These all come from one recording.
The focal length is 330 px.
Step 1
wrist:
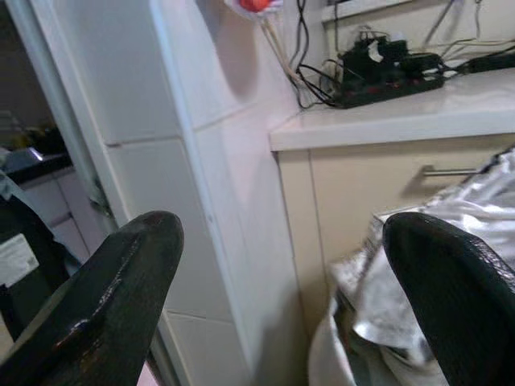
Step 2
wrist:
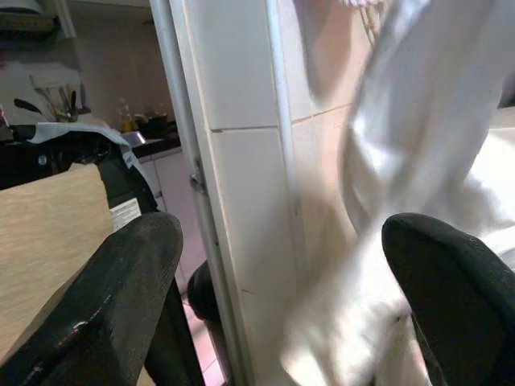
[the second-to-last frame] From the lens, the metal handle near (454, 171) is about 19.7 inches away.
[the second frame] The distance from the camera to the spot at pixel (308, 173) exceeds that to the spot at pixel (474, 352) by 15.9 inches.
